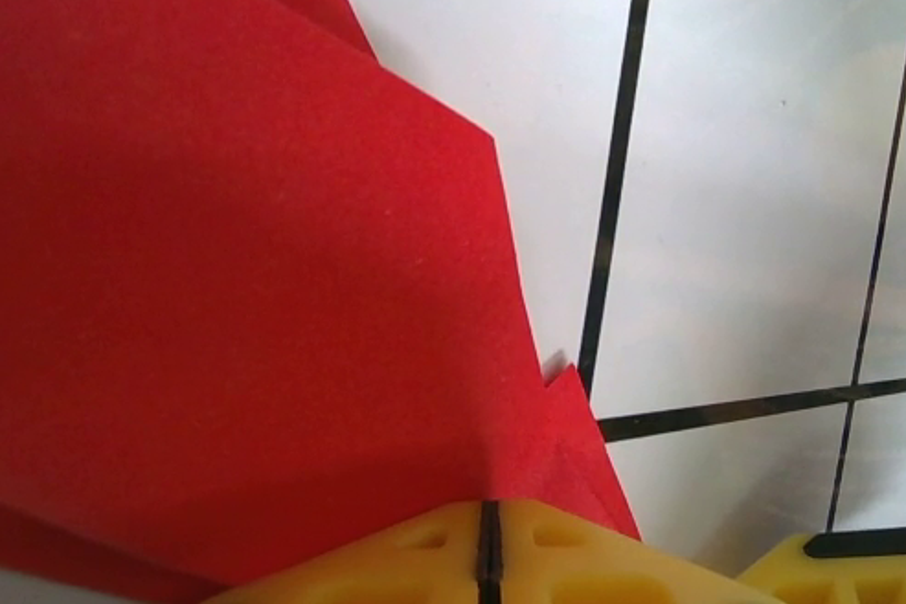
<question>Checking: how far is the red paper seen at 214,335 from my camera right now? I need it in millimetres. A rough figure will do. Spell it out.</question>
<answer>sixty-five millimetres</answer>
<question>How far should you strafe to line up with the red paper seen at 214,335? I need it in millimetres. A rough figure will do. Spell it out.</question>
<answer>left twenty-five millimetres</answer>
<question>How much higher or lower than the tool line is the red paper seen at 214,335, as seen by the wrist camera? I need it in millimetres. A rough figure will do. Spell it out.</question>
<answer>up thirty-eight millimetres</answer>
